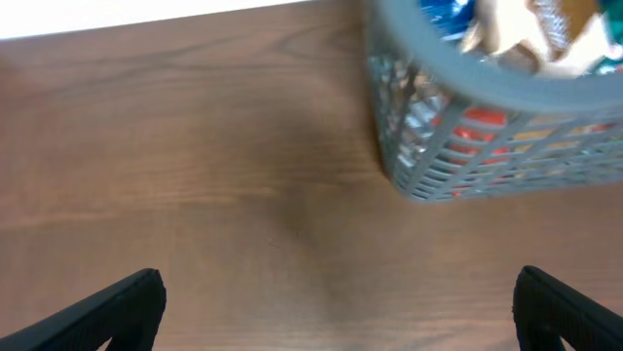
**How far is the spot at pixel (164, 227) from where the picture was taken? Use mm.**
About 401 millimetres.

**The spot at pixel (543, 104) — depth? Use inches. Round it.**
Somewhere near 5 inches.

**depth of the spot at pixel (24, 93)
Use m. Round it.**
Somewhere near 0.50 metres.

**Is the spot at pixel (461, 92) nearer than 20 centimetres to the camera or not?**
yes

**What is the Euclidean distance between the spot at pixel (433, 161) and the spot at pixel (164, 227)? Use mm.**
Estimated: 332 millimetres.

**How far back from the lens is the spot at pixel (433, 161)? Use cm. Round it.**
Close to 24 centimetres.

